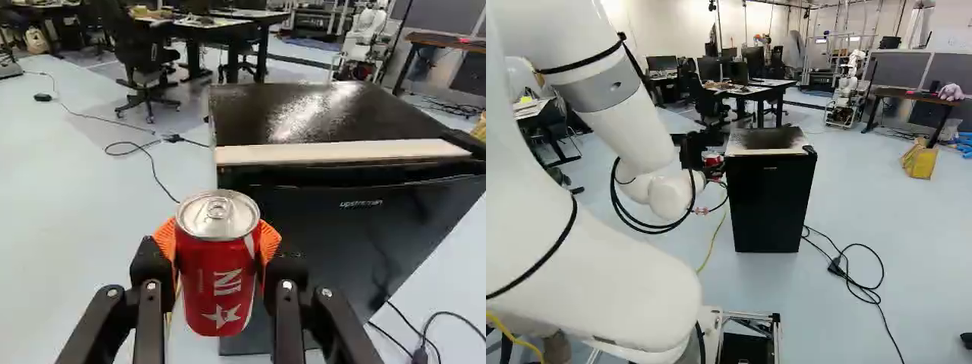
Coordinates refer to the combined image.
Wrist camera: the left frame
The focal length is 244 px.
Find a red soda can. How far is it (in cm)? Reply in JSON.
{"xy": [217, 285], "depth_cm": 16.3}
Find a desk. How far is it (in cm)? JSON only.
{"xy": [233, 32], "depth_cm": 166.8}
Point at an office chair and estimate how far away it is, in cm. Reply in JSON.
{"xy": [142, 55], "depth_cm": 192.2}
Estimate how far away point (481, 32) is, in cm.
237.4
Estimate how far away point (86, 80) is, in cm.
323.4
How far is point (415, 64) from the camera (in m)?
2.773
